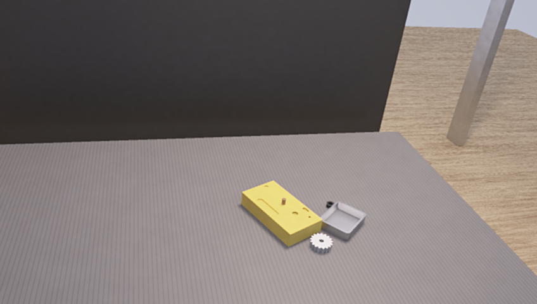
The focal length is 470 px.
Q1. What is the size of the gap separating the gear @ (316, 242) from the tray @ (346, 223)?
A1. 3 centimeters.

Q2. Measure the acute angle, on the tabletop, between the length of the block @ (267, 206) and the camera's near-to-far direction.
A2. 41 degrees.

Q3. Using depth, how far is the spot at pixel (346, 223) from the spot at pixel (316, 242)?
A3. 12 centimeters.

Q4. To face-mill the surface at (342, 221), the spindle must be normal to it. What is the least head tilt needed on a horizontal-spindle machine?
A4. 90 degrees.

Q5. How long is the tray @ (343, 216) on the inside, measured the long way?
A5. 9 centimeters.

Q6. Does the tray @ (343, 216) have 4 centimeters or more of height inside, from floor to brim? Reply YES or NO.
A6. NO.

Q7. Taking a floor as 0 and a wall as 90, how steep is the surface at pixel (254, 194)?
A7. 0 degrees.

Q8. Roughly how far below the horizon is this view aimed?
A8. 31 degrees.

